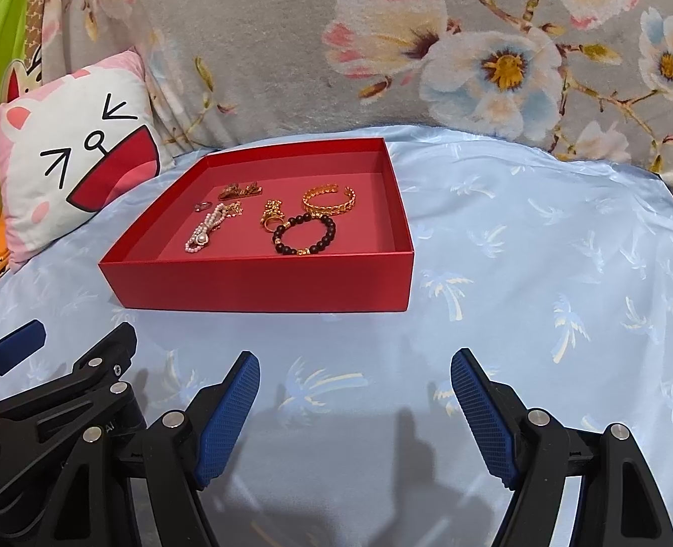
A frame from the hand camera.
Q1. Give me the depth of the spot at pixel (276, 239). A rough figure will do.
A1. 276 millimeters

Q2. Give me the depth of the spot at pixel (274, 518). A rough figure will do.
A2. 107 millimeters

Q3. Give me the depth of the spot at pixel (201, 97). A rough figure will do.
A3. 459 millimeters

